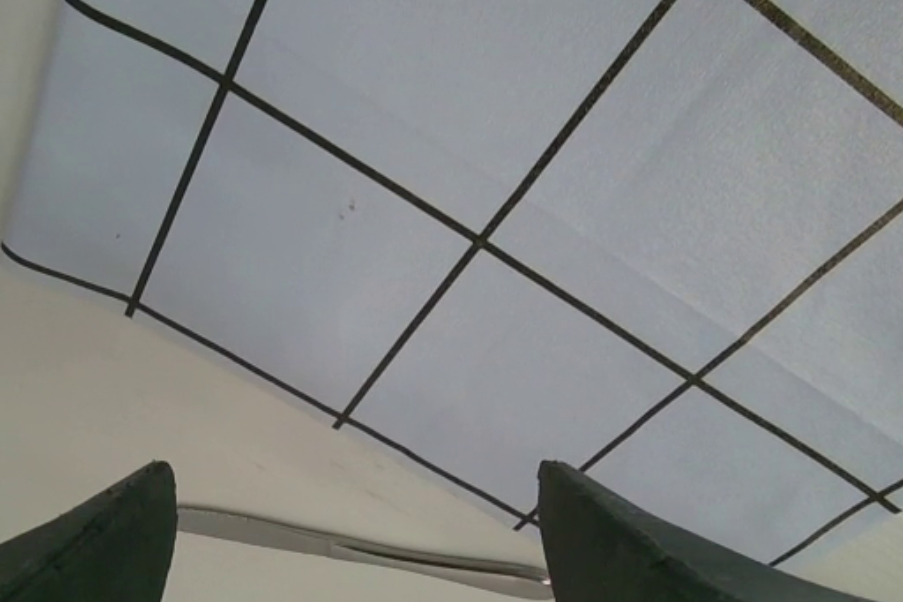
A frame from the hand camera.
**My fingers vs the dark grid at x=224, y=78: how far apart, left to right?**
Left 0.035 m.

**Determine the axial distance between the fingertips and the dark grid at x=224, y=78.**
0.103 m.

